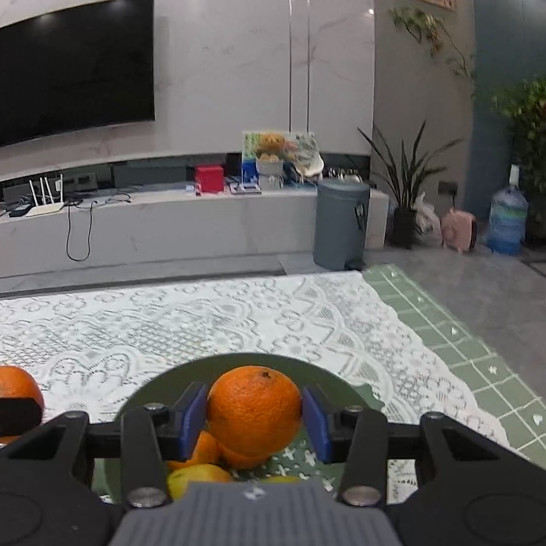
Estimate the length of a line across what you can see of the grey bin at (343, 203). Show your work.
Physical span ≈ 23.6 cm
Edges: (315, 223), (365, 228)
Span in pixels = √((365 − 315)² + (228 − 223)²) = 50 px
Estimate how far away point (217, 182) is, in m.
1.776
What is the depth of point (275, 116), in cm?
177.7
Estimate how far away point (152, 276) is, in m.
1.649
